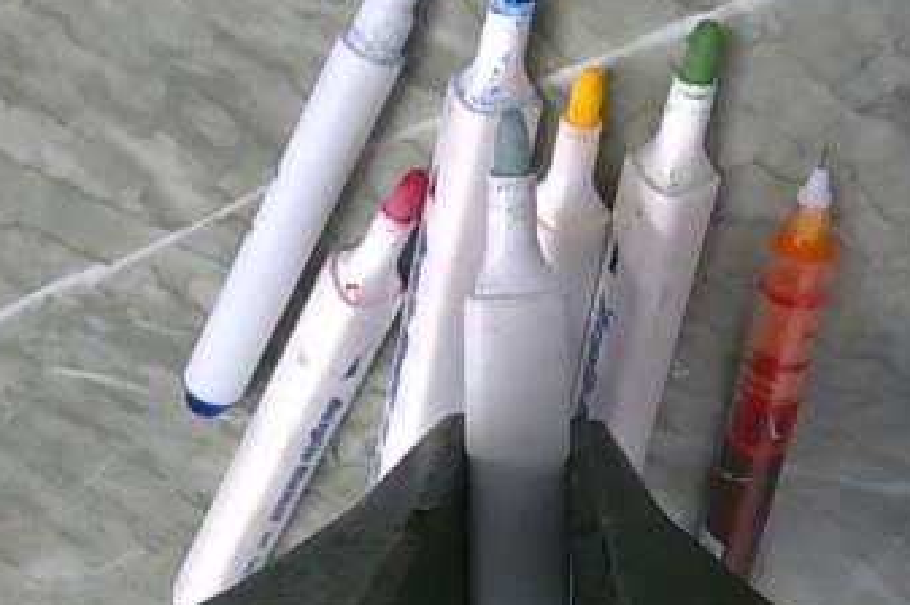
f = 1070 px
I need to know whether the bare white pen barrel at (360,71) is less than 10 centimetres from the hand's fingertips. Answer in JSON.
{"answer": true}
